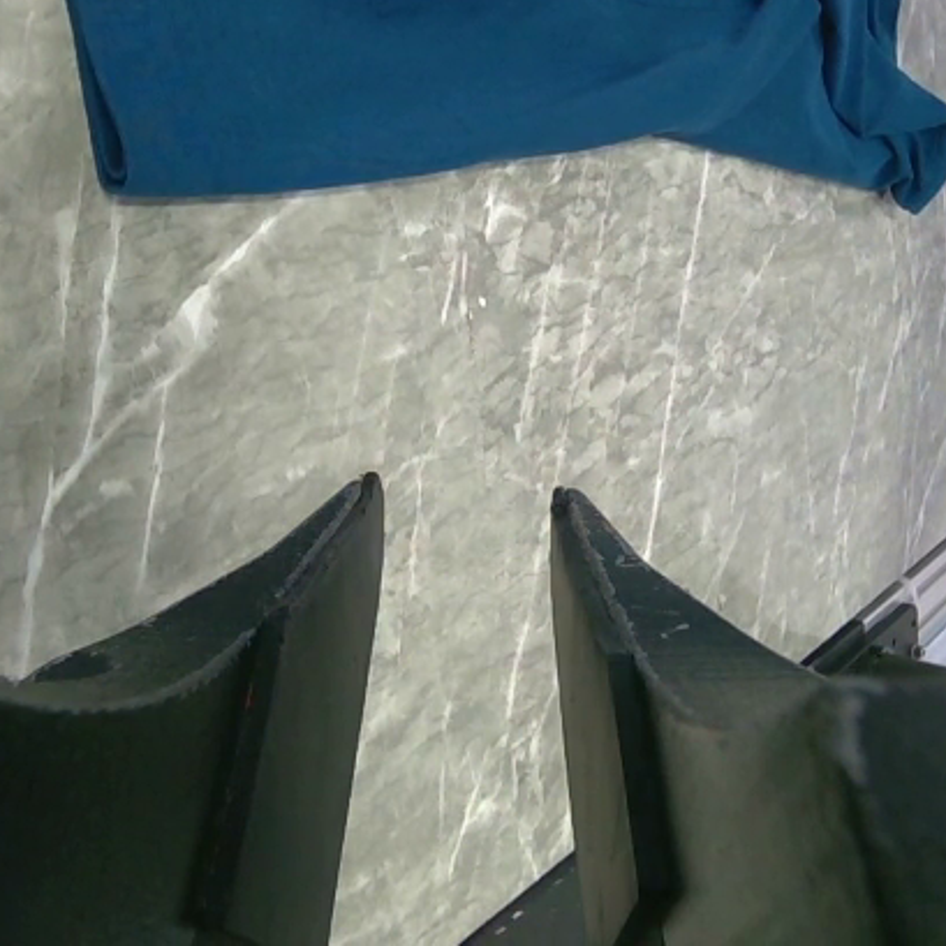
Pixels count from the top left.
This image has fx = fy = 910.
* **the blue cloth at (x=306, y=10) lateral position vs fingertips:** 2 inches to the left.
* **remaining stroke from the gripper tips to the blue cloth:** 8 inches.
